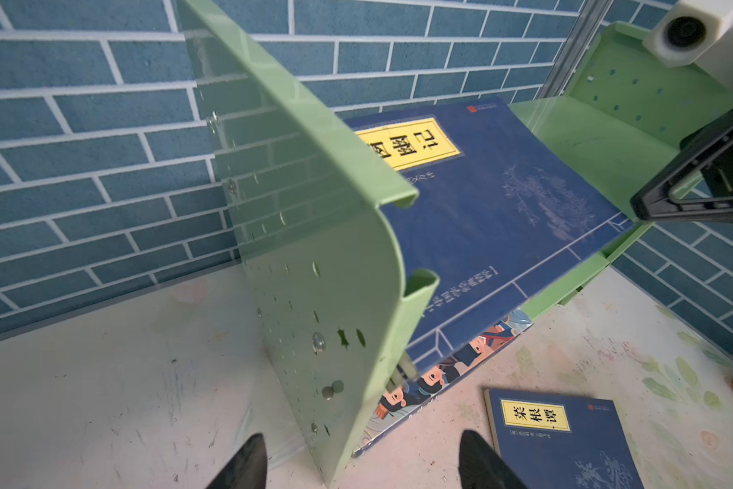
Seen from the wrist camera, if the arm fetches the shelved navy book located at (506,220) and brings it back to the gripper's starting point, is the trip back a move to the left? yes
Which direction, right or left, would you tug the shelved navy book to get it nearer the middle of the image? left
